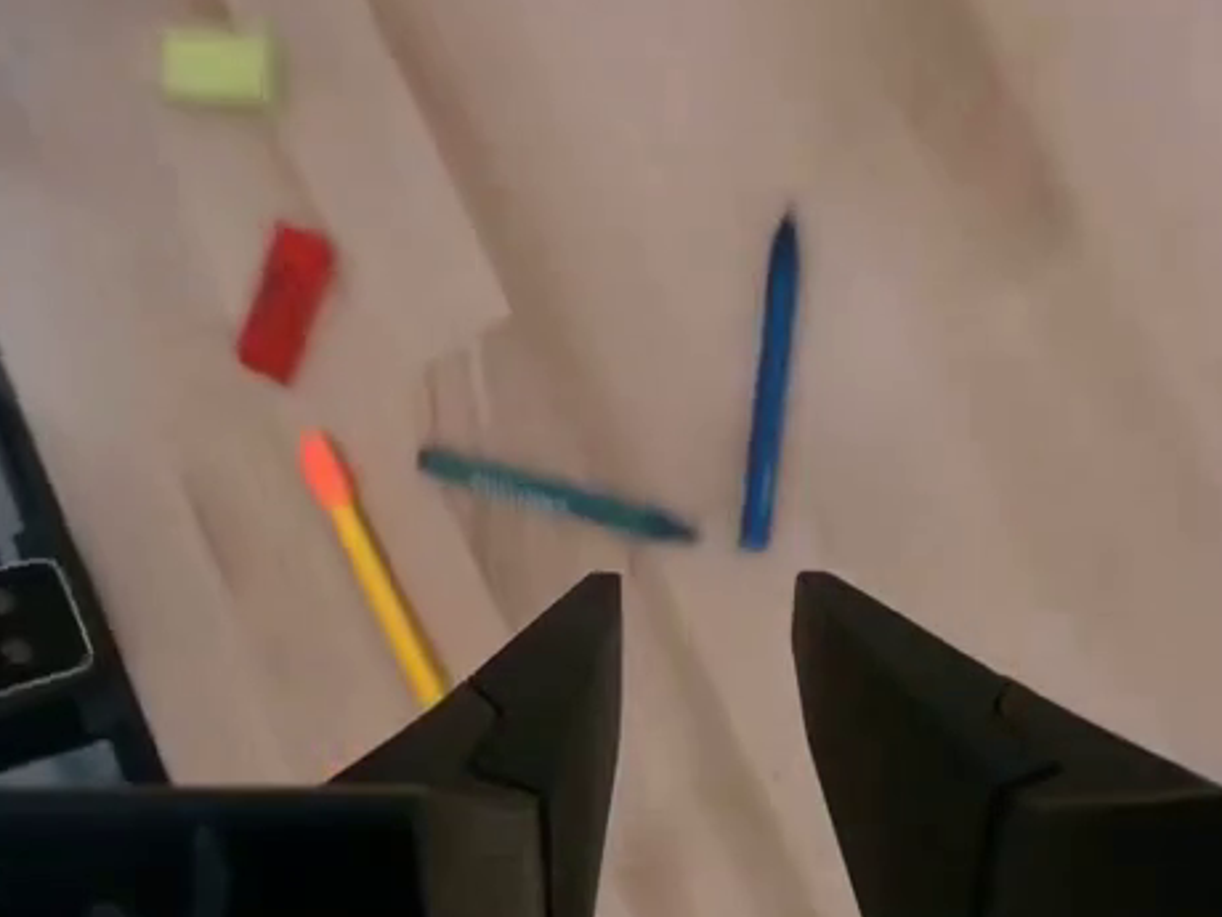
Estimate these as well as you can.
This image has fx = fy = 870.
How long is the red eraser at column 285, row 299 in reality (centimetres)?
4.9 cm

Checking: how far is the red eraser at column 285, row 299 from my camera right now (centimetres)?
27.5 cm

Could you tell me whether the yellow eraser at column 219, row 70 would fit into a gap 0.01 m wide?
no

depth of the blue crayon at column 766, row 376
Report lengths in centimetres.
22.6 cm

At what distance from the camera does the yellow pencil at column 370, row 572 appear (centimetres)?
26.7 cm

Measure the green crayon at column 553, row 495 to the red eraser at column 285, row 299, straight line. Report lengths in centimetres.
11.1 cm

